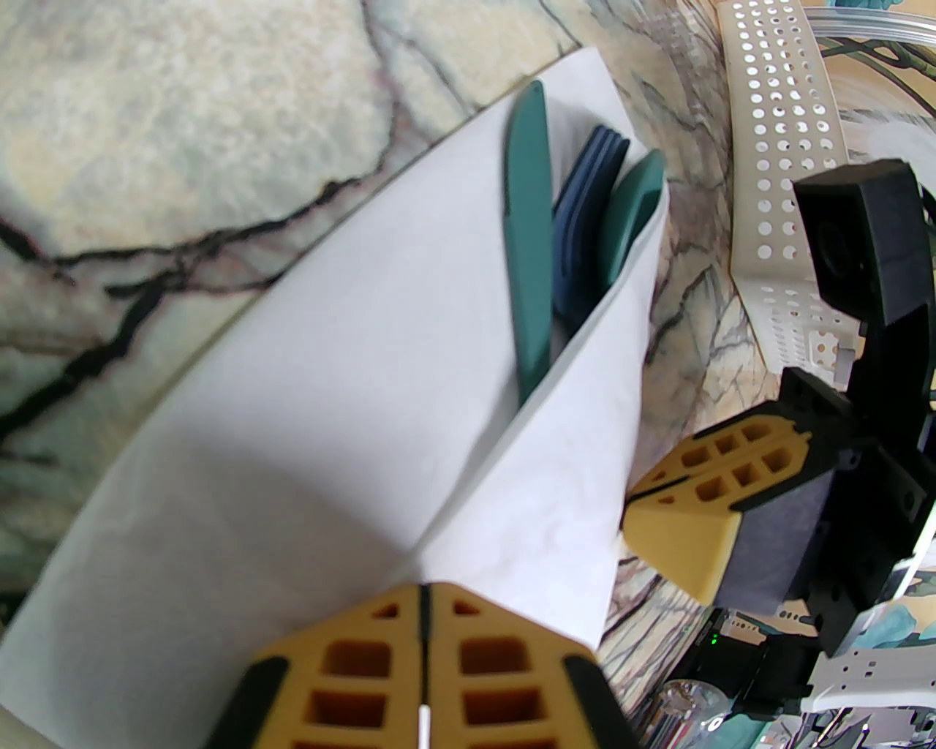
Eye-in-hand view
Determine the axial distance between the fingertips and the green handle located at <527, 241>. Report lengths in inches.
1.5 inches
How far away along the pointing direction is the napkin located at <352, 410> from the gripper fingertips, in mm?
7 millimeters
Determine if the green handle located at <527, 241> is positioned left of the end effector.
nope
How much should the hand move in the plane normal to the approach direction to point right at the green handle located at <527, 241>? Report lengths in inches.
right 1.1 inches / up 2.3 inches
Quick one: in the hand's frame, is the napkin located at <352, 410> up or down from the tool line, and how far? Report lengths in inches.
up 1.5 inches
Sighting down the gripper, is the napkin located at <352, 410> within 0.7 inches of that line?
nope
